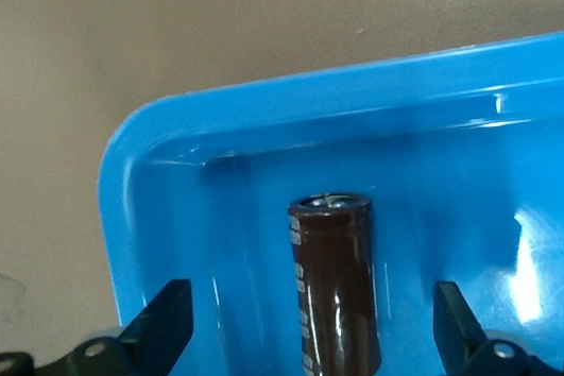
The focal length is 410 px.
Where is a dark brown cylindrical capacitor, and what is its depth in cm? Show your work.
Pixel: (336, 291)
Edges: (298, 293), (373, 288)
Size in pixels = sqrt((373 - 298)^2 + (293 - 288)^2) = 75 px
Physical size: about 2.6 cm
Distance from the camera = focal length * physical size / size in pixels = 410 * 2.6 / 75 = 14.2 cm
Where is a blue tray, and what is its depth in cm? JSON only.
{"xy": [134, 206], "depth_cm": 14.8}
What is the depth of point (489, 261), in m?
0.15
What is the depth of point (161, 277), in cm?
15.6
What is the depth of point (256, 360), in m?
0.17
